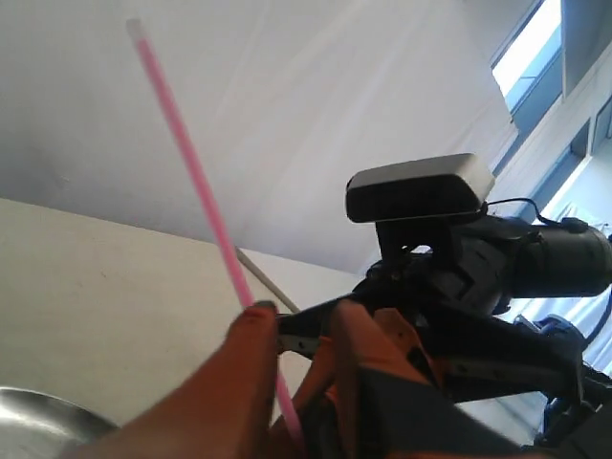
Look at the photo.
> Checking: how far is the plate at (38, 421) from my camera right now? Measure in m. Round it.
Approx. 0.40 m.
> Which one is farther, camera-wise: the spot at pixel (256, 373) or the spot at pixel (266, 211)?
The spot at pixel (266, 211).
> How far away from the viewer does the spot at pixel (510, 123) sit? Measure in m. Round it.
Approx. 2.13 m.
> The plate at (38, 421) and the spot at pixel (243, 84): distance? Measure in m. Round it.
Approx. 0.78 m.
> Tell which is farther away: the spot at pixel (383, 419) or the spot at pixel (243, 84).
The spot at pixel (243, 84).
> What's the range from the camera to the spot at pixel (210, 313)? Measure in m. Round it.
Approx. 0.80 m.
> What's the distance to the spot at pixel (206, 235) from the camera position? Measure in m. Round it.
Approx. 1.22 m.
